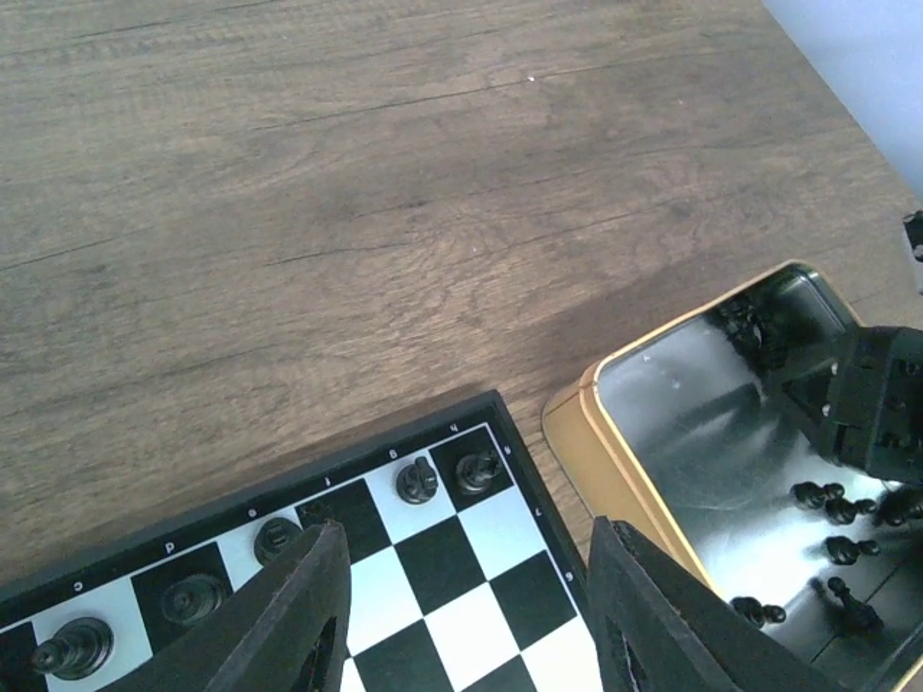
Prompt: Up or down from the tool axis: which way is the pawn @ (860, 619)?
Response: down

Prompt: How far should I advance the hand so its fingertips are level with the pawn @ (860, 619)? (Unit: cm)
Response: 13.0 cm

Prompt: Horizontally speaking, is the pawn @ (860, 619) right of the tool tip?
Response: yes

